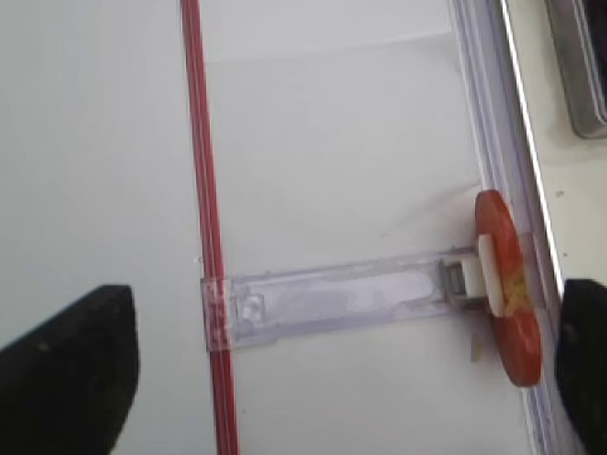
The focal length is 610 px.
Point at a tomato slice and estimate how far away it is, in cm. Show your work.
Pixel: (517, 332)
Opposite edges: (484, 191), (529, 385)
Apparent size = √((529 - 484)² + (385 - 191)²) = 199 px
Physical size ≈ 9.2 cm
Depth = focal length × physical size / apparent size = 610 × 9.2 / 199 = 28.2 cm
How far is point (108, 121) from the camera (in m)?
0.358
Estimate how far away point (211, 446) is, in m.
0.327
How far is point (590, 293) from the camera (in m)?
0.106
